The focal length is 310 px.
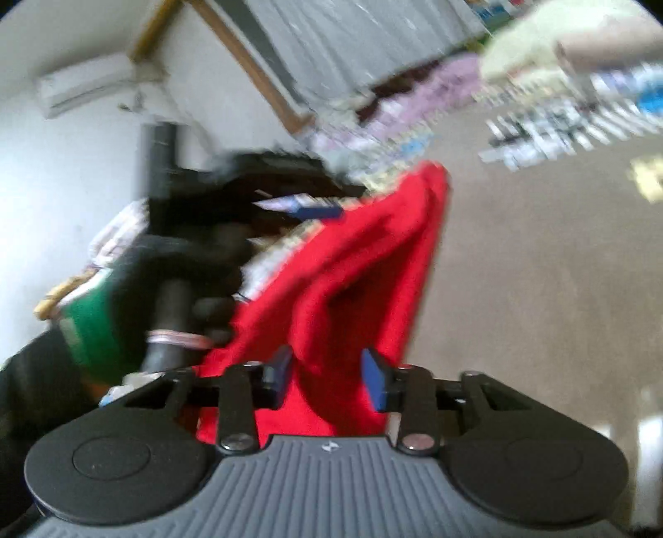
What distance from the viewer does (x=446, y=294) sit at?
0.189m

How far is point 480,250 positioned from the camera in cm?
20.1

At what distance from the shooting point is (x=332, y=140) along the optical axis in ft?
4.699

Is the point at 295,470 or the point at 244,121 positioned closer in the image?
the point at 295,470

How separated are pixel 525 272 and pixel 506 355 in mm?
60

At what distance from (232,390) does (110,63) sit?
9.231 feet

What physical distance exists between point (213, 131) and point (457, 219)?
248.3cm

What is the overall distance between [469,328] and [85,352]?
0.245m

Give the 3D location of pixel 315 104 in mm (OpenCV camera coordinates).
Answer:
(-75, -1083, 1688)

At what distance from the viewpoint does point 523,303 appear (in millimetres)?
139

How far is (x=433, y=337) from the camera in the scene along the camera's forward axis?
0.166 meters

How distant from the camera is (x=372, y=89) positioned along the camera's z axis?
4.870 feet

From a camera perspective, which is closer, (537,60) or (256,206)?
(256,206)

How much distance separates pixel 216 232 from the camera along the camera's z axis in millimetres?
214

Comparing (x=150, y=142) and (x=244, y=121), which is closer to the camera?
(x=150, y=142)

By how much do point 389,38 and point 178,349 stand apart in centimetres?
176.1

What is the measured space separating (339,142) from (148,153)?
1.366 m

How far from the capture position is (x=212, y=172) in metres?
0.193

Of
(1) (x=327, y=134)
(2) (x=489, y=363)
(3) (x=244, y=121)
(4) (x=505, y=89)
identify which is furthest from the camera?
(3) (x=244, y=121)

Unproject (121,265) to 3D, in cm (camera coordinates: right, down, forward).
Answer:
(-13.6, -0.9, 17.1)

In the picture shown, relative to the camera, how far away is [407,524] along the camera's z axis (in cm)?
3.5

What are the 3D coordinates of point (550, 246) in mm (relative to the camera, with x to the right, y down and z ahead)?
(139, -21, 155)

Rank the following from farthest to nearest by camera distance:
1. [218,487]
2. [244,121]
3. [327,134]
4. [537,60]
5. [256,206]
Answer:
[244,121] → [327,134] → [537,60] → [256,206] → [218,487]
